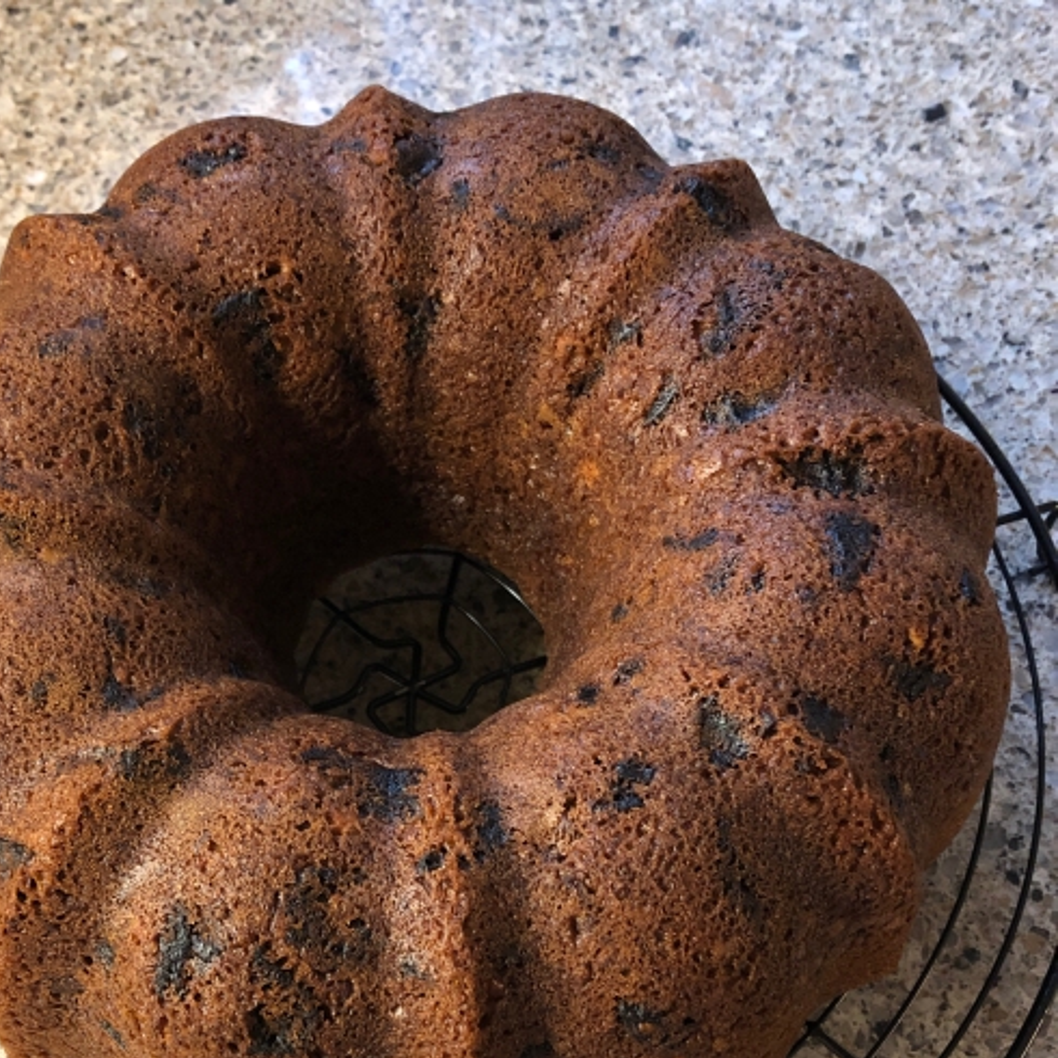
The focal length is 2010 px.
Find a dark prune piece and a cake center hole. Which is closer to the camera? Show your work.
Dark prune piece: at (182, 955), depth ≈ 38.9 cm
Cake center hole: at (419, 644), depth ≈ 52.6 cm
Compare the depths: 38.9 < 52.6
Closer to the camera: dark prune piece
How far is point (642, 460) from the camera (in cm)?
43.7
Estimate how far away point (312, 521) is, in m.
0.49
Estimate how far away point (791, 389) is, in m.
0.43
